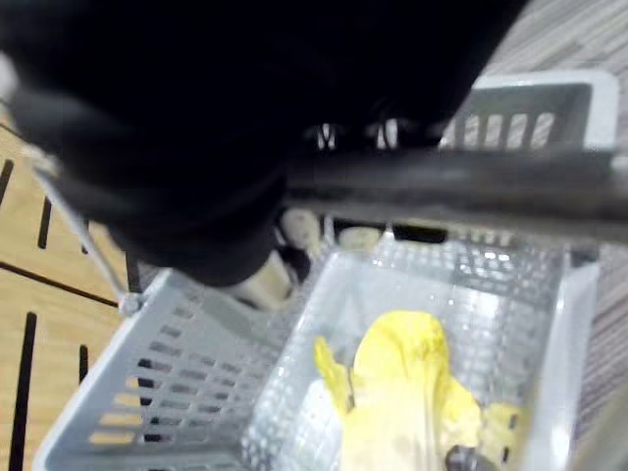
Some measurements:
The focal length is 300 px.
Does the surface at [356, 287] sit beyond the 20 in mark from the camera? (Y/N)
N.
Depth order question: does the surface at [479, 214] come after the surface at [511, 352] going away from the camera? (Y/N)
N.
depth from camera for the surface at [208, 403]
Use inches. No need to be exact.
11 in.
If you measured straight from the surface at [356, 287] to the surface at [258, 423] with a ruler, what would you get? Use inches. No need to be exact.
7 in.
So how far away from us is the surface at [258, 423] in this picture? Use inches. No need to be exact.
13 in.
Give me the direct distance from the surface at [208, 403] to the surface at [237, 247]. Use inches. No need to be exact.
11 in.
What's the depth of the surface at [237, 247] in this frame? Use inches. No need to be exact.
3 in.
Give me the depth of the surface at [339, 163]. Use inches. No need to be exact.
3 in.
